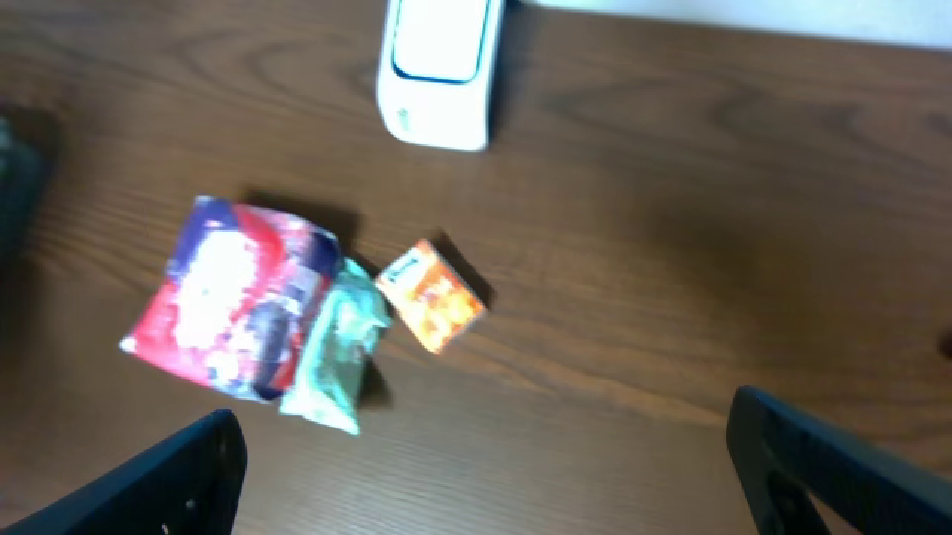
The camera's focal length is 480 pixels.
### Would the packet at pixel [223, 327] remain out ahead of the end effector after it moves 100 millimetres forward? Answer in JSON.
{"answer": true}

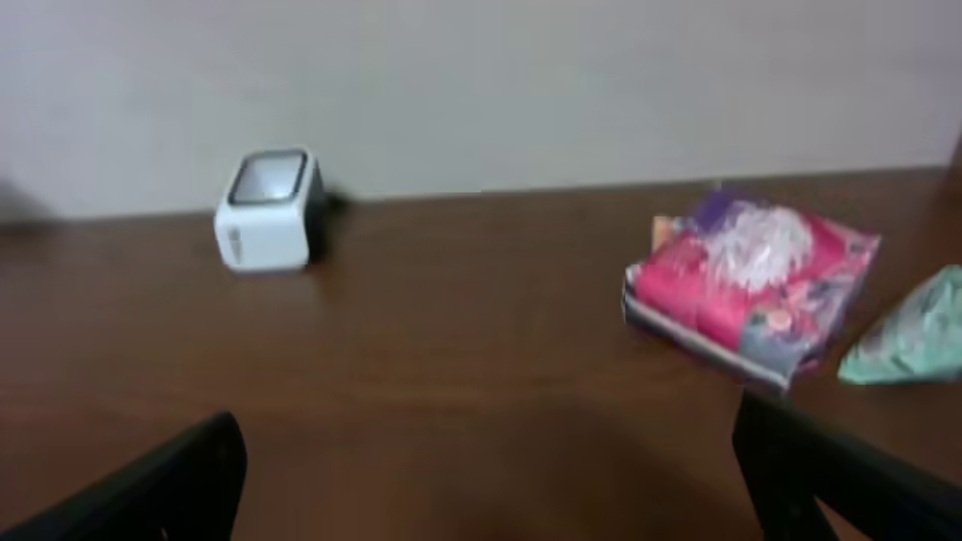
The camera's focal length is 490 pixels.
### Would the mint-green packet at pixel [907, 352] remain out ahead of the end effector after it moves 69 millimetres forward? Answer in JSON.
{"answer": true}

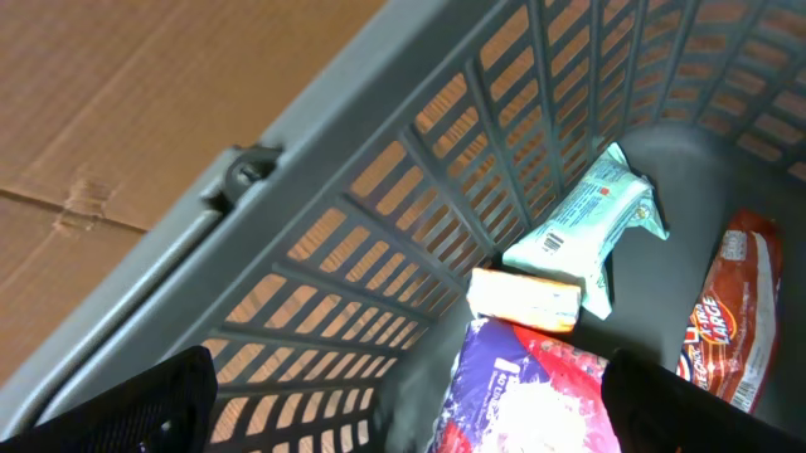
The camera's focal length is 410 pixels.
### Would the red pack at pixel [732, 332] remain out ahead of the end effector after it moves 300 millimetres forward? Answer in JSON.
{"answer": false}

